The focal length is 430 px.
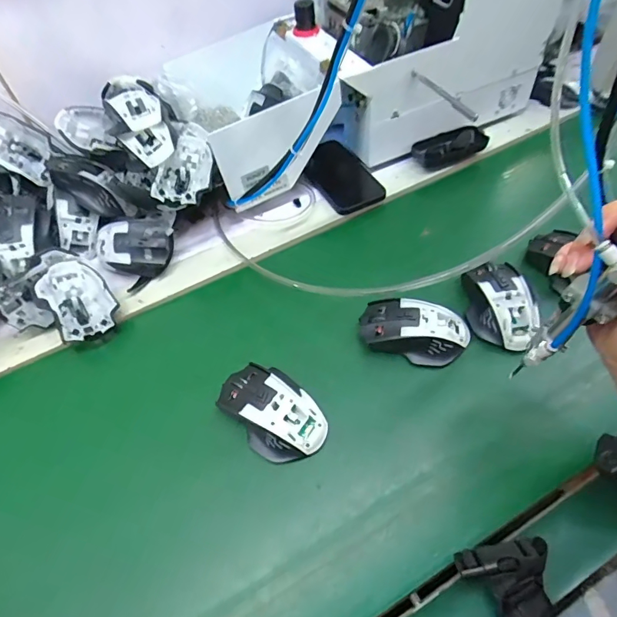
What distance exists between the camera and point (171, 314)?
1.757 ft

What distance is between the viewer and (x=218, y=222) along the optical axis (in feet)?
2.038

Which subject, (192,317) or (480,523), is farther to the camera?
(192,317)

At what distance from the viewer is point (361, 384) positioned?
0.463m

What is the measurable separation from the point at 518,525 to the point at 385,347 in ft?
0.660

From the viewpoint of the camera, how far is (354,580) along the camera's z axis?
1.191 ft

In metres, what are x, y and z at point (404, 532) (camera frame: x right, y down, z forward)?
(0.085, 0.199, 0.383)

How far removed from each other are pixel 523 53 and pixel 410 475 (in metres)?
1.065

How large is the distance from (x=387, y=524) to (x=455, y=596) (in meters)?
0.073

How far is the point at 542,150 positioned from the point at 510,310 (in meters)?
0.365

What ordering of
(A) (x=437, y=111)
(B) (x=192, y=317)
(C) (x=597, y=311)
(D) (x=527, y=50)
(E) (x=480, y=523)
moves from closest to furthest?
(C) (x=597, y=311) → (E) (x=480, y=523) → (B) (x=192, y=317) → (A) (x=437, y=111) → (D) (x=527, y=50)

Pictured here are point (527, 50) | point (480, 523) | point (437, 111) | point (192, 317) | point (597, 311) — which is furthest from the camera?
point (527, 50)

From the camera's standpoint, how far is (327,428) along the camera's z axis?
430 mm

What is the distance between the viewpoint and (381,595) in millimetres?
357

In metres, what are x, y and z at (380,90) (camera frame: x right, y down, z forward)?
(0.093, -0.282, 0.560)

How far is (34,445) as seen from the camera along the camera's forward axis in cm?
46.8

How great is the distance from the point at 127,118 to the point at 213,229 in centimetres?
17.3

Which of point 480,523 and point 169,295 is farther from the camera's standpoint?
point 169,295

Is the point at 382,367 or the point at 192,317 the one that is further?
the point at 192,317

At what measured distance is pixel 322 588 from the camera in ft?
1.172

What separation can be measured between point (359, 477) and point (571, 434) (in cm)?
20.8

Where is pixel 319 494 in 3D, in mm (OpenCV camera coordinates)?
(10, 173, 403)

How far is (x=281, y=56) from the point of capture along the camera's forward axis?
2.045ft
